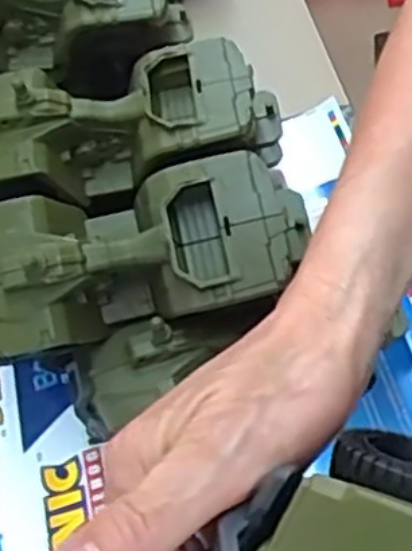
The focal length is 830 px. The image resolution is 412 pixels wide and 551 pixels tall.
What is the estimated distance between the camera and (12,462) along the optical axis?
0.52 m

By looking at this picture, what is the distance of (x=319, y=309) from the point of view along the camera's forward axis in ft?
0.85

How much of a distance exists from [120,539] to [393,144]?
0.16m

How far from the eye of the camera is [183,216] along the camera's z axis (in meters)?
0.46

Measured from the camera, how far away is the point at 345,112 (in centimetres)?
63.6

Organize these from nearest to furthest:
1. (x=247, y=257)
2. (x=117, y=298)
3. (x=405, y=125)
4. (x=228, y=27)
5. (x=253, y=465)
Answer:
(x=253, y=465), (x=405, y=125), (x=247, y=257), (x=117, y=298), (x=228, y=27)

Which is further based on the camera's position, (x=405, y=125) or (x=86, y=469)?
(x=86, y=469)

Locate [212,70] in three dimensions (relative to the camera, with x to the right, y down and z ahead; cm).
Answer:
(0.4, -12.0, 48.3)

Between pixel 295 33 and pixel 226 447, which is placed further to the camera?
pixel 295 33

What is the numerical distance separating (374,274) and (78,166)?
0.28 metres

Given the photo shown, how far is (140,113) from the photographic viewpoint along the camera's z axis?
1.591ft

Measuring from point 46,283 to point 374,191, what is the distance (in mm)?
206

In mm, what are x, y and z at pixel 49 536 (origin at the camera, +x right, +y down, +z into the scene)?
(-88, 148, 493)

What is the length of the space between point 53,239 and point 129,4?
0.18 m

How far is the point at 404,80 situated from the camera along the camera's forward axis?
30.2 cm

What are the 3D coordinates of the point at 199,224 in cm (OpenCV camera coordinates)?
(-0.3, -2.8, 45.8)

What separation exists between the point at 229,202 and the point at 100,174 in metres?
0.12

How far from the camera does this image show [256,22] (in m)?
0.92

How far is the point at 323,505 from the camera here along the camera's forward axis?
20.0 centimetres

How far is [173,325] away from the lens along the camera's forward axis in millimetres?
458

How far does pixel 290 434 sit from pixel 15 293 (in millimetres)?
240

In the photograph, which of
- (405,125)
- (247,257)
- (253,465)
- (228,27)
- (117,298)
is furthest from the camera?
(228,27)

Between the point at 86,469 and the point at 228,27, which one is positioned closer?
the point at 86,469
